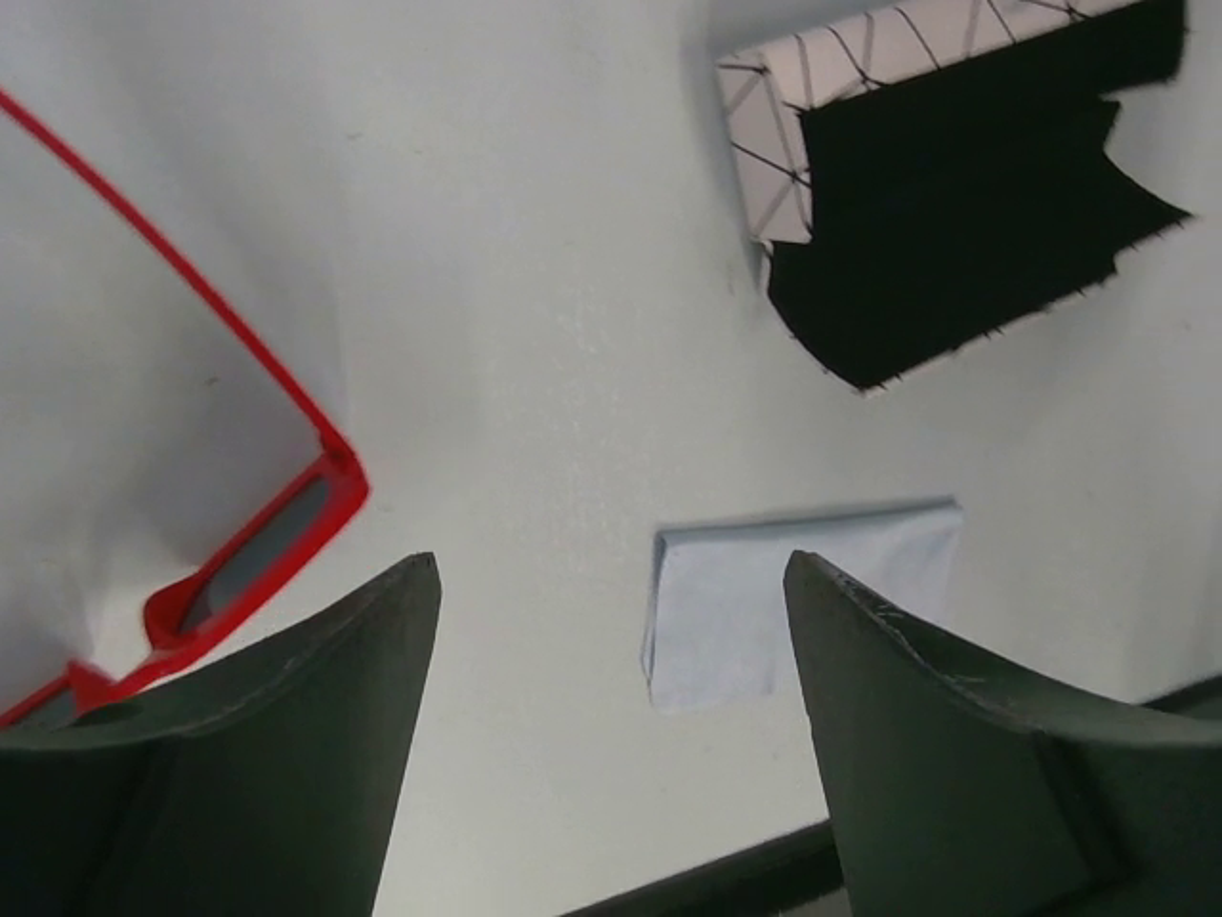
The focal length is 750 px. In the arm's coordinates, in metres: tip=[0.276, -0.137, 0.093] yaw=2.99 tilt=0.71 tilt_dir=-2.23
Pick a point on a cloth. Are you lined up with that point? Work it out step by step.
Cloth: at (722, 616)
Spot straight below the gripper: (503, 452)
Gap right in the image: about 0.080 m
Gap up in the image: about -0.072 m
Image right, in the arm's axes = (cos(yaw), sin(yaw)) = (cos(2.99), sin(2.99)) = (-0.989, 0.151)
Image up, in the arm's axes = (-sin(yaw), cos(yaw)) = (-0.151, -0.989)
Move = gap right * image right + gap up * image up = 0.080 * (-0.989, 0.151) + (-0.072) * (-0.151, -0.989) = (-0.068, 0.083) m
Goal = tip + move = (0.276, -0.137) + (-0.068, 0.083) = (0.208, -0.054) m
Distance to move = sqrt((-0.068)^2 + 0.083^2) = 0.107 m
Lined up (within 0.02 m)? 0.107 >= 0.02, so no
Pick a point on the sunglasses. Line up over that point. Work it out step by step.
Sunglasses: at (249, 554)
Spot straight below the gripper: (503, 452)
Gap right in the image: about -0.071 m
Gap up in the image: about -0.017 m
Image right, in the arm's axes = (cos(yaw), sin(yaw)) = (cos(2.99), sin(2.99)) = (-0.989, 0.151)
Image up, in the arm's axes = (-sin(yaw), cos(yaw)) = (-0.151, -0.989)
Move = gap right * image right + gap up * image up = -0.071 * (-0.989, 0.151) + (-0.017) * (-0.151, -0.989) = (0.073, 0.006) m
Goal = tip + move = (0.276, -0.137) + (0.073, 0.006) = (0.349, -0.131) m
Distance to move = sqrt(0.073^2 + 0.006^2) = 0.073 m
Already lined up (within 0.02 m)? 0.073 >= 0.02, so no
